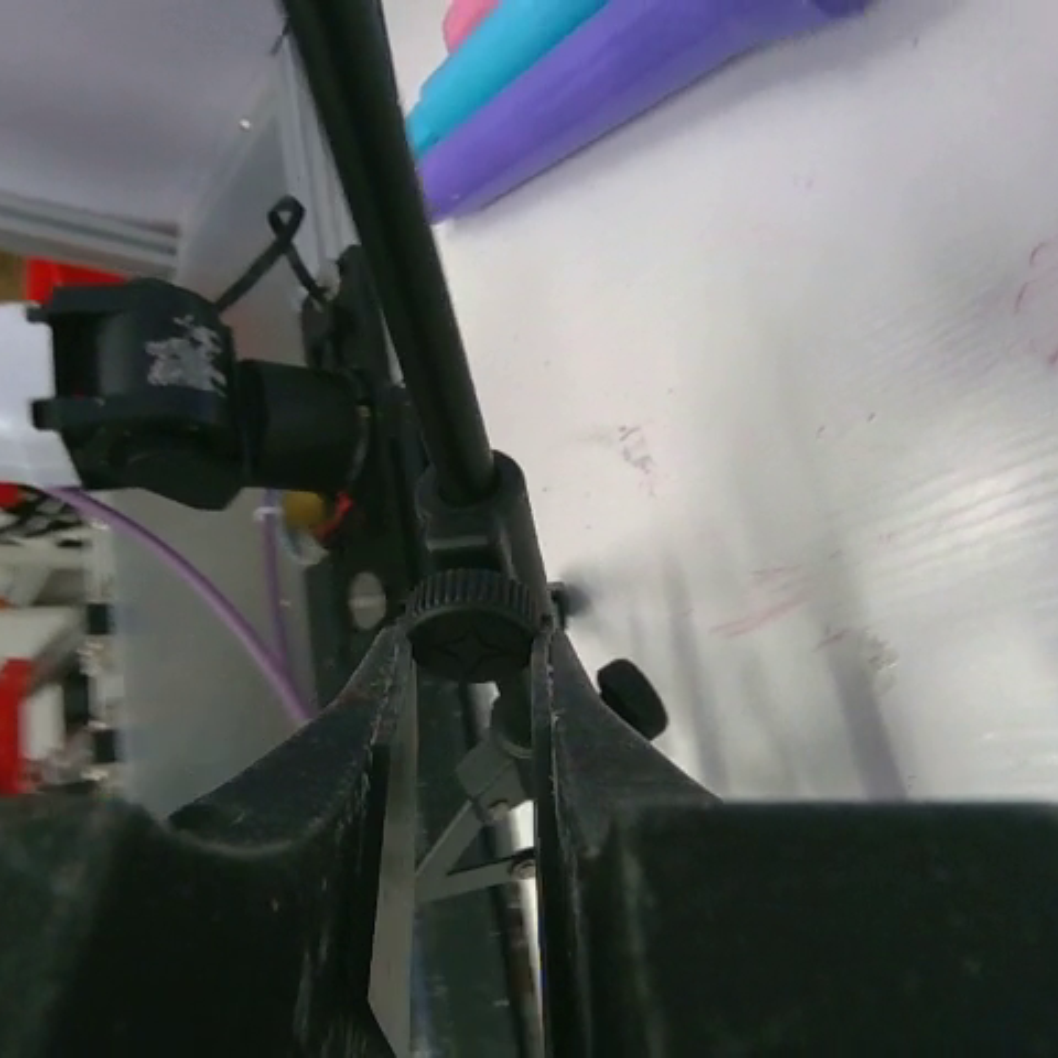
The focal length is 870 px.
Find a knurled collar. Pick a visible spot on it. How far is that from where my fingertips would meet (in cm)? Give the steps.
Where the fingertips would meet: pixel (481, 648), depth ≈ 14.9 cm
Knurled collar: pixel (472, 618), depth ≈ 13.4 cm
Forward = object depth - fingertip depth = 13.4 - 14.9 = -1.5 cm
Right of the fingertips ≈ -0.1 cm
Down from the fingertips ≈ -0.7 cm
Straight-line distance = √(forward² + right² + down²) = √((-1.5)² + (-0.1)² + (-0.7)²) = 1.7 cm
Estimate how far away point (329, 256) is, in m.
0.492
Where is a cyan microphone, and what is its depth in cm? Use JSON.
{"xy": [490, 62], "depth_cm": 33.2}
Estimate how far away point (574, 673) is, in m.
0.120
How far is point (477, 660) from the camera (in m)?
0.140
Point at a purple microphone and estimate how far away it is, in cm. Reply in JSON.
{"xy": [655, 76], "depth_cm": 27.4}
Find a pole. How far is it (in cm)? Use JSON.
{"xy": [384, 210], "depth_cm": 10.2}
